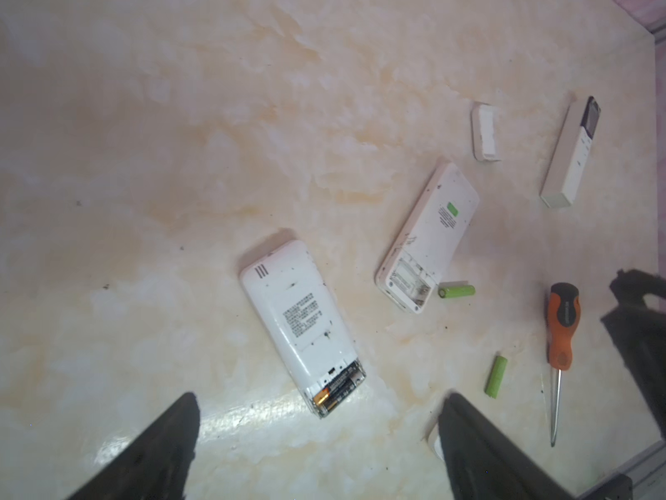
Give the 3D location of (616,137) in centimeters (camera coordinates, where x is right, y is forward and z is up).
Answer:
(46.2, 48.1, 17.2)

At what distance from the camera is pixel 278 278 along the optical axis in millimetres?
196

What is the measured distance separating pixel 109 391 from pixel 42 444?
38 mm

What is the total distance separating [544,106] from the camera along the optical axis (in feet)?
1.266

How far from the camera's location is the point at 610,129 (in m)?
0.472

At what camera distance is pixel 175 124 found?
0.183m

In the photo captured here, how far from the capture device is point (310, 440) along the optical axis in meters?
0.225

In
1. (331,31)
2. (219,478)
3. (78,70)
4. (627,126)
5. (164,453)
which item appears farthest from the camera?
(627,126)

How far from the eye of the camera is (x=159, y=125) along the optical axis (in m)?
0.178

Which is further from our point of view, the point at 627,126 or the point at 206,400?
the point at 627,126

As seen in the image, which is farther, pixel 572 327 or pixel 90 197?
pixel 572 327

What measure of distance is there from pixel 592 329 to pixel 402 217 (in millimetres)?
383

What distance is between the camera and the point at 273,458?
0.690 feet

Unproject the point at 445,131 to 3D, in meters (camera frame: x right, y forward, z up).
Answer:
(0.118, 0.301, 0.117)

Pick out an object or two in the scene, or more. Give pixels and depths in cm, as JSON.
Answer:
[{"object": "white remote control", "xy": [301, 328], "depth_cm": 20.5}, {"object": "orange-handled screwdriver", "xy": [561, 328], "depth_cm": 35.9}]

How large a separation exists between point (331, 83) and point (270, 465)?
28.9 centimetres

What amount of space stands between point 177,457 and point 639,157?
0.760 metres

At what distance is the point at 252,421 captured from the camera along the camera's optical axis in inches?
8.01
